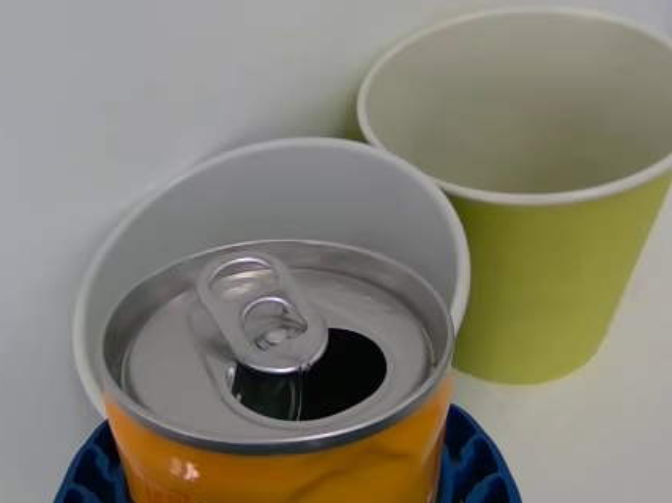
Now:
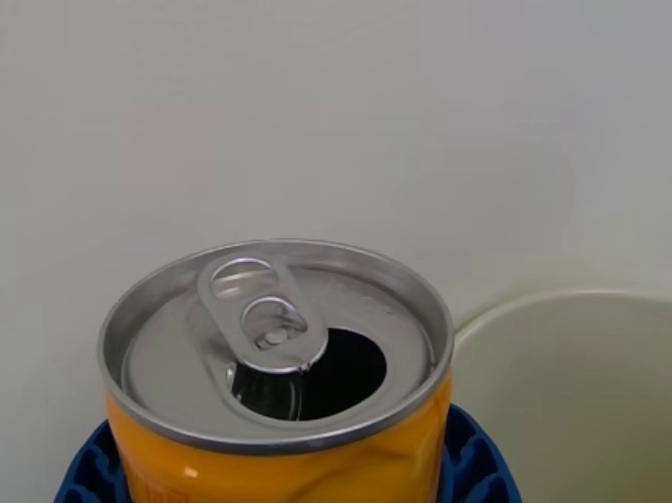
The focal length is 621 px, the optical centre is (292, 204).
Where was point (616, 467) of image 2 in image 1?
[516, 148]
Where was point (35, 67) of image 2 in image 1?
out of view
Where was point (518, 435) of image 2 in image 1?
[441, 133]
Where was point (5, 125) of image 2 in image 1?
out of view
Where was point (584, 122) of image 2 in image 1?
out of view
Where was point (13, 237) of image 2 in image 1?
out of view
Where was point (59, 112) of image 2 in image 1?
out of view
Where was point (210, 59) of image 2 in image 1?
out of view
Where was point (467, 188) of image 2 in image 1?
out of view
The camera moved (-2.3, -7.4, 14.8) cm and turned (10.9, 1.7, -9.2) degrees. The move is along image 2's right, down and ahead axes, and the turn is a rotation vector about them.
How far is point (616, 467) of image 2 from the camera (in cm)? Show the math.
In image 1: (516, 148)
Lens distortion: small
Without the rotation = (516, 148) rotated by (-10.9, -1.7, 9.2) degrees = (493, 301)
Disparity in y = 301 - 467 = -166 px
Pixels from centre = 301 - 204 = 97 px
Depth = (focal length · move down - pixels from centre · move ahead) / disparity = (621 · (-7.4) - 97 · 14.8) / (-166) = (-4595.4 - 1435.6) / (-166) = -6031 / (-166) = 36.3 cm
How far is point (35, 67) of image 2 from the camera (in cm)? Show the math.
In image 1: out of view, so can't triangulate
Depth ≈ 16.4 cm
